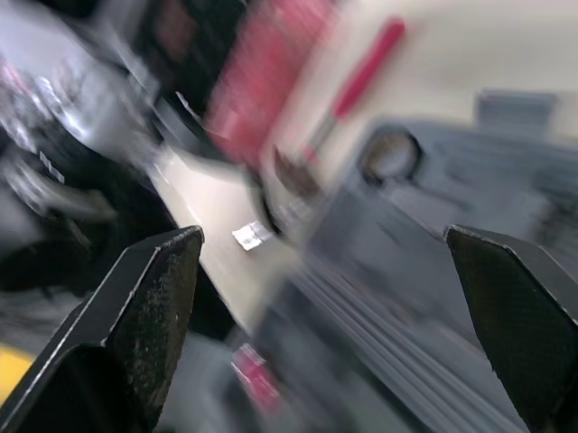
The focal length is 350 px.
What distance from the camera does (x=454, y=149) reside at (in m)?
0.22

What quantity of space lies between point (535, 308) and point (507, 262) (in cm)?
1.1

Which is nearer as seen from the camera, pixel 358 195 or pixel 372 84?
pixel 358 195

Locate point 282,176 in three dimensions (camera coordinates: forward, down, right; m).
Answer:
(0.348, -0.039, -0.006)

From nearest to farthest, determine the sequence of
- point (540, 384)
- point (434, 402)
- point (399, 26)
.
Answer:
1. point (540, 384)
2. point (434, 402)
3. point (399, 26)

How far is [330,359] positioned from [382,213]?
0.333 ft

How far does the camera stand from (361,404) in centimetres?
19.1

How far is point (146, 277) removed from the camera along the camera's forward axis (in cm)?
6.4

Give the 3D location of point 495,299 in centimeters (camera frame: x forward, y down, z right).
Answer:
(7.7, 1.8, 4.5)

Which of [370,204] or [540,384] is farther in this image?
[370,204]

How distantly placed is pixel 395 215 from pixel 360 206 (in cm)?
3.1

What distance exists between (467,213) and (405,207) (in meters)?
0.04

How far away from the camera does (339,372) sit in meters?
0.21

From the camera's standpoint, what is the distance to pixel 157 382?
67mm

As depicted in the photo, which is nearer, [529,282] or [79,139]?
[529,282]

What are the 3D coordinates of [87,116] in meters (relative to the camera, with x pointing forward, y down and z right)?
(0.221, -0.062, -0.126)

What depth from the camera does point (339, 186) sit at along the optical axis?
29.1 centimetres

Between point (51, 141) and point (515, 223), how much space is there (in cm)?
28.5

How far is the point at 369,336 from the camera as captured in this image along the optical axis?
0.20 m

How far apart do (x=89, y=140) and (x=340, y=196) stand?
0.18 m

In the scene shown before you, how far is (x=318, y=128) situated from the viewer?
379 mm

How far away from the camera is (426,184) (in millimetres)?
229

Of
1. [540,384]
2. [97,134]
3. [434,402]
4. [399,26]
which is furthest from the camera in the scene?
[399,26]
